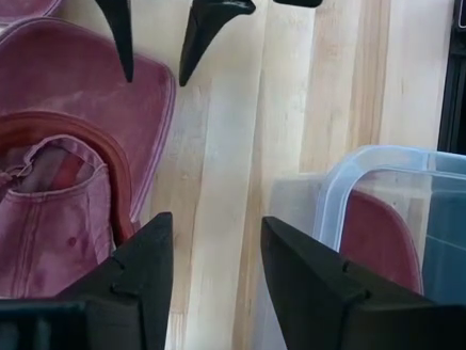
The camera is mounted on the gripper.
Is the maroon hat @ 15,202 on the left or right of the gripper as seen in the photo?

left

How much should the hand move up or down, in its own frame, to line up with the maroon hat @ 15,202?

down 5.9 cm

